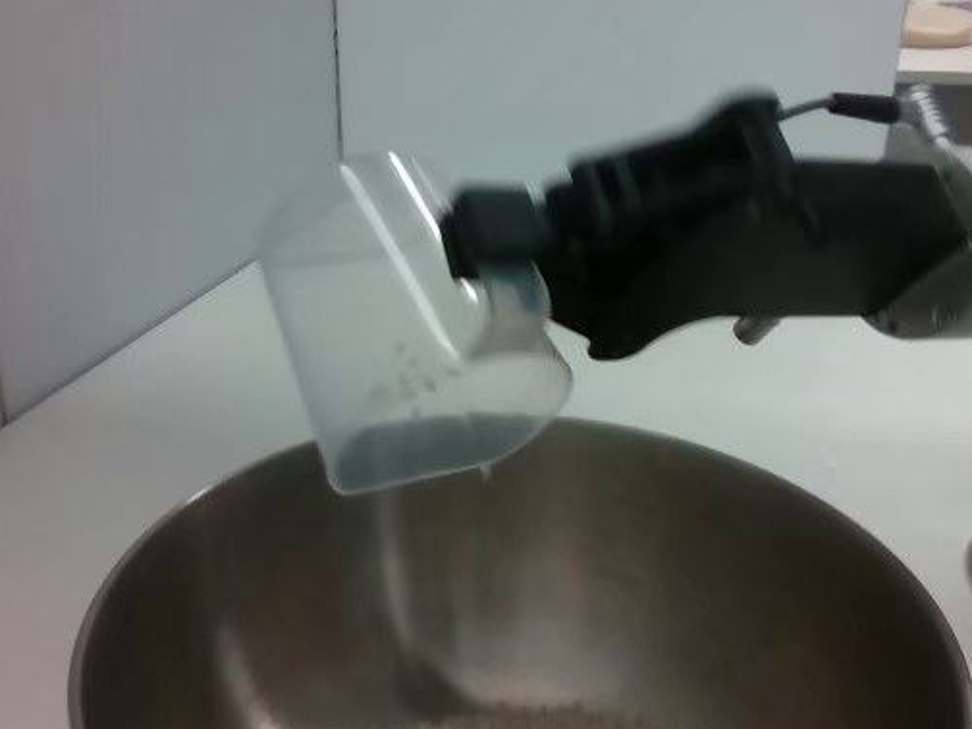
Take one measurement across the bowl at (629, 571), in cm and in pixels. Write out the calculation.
Real size ≈ 21.7 cm
Opposite edges: (93, 601), (932, 601)
Size in the image = 932 − 93 = 839 px
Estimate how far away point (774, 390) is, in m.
0.608
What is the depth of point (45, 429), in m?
0.585
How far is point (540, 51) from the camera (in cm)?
82.4
